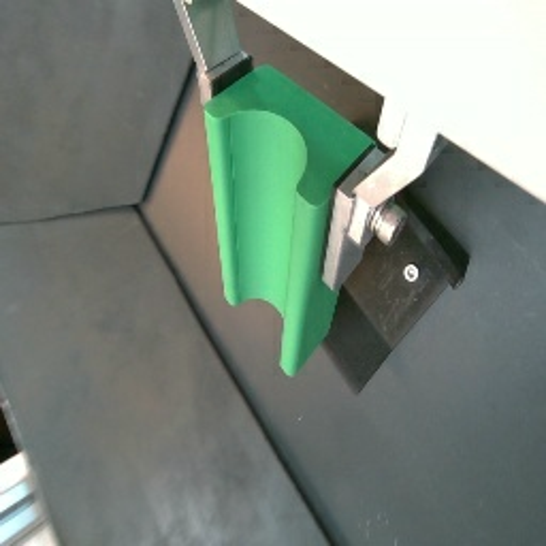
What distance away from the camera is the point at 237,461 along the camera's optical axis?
33.5cm

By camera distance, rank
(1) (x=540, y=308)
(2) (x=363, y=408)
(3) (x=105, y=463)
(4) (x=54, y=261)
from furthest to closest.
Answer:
(4) (x=54, y=261) → (3) (x=105, y=463) → (2) (x=363, y=408) → (1) (x=540, y=308)

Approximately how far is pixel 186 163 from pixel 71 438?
0.252 m

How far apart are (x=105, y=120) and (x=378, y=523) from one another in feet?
1.360

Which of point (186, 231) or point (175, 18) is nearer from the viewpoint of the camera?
point (175, 18)

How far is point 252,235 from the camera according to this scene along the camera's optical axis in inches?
6.55

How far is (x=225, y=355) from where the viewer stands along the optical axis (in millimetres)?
375

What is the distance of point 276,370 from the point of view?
338mm

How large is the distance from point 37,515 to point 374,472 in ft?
1.192

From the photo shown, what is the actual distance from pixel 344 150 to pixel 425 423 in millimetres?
214

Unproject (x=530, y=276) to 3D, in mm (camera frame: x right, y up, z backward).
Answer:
(173, -2, -217)

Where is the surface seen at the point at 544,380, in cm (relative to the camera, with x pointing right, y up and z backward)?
(18.4, -5.4, -21.9)

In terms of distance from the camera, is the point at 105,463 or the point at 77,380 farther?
the point at 77,380

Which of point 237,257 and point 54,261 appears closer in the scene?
point 237,257

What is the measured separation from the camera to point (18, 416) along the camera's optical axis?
0.353m

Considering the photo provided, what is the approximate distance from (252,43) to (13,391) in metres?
0.373

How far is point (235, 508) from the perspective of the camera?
32.3 centimetres

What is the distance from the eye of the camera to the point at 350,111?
26.9cm

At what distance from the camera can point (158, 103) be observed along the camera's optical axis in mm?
363

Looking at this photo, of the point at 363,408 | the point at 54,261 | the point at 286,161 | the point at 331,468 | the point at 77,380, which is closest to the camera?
the point at 286,161

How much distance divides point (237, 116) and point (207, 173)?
0.236 meters

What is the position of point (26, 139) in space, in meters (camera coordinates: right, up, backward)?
(-0.276, 0.115, -0.378)

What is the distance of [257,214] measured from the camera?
158 mm
